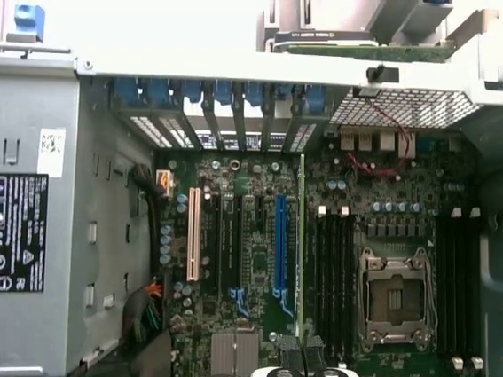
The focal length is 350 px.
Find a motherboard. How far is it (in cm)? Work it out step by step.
Pixel: (341, 243)
Opposite edges: (161, 271), (478, 266)
Size in the image = √((478 - 161)² + (271 - 266)²) = 317 px
True size ≈ 31.5 cm
Distance from the camera = focal length × true size / size in the image = 350 × 31.5 / 317 = 34.8 cm
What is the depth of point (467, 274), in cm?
35.4
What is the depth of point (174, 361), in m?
0.33
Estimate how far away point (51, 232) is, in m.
0.19
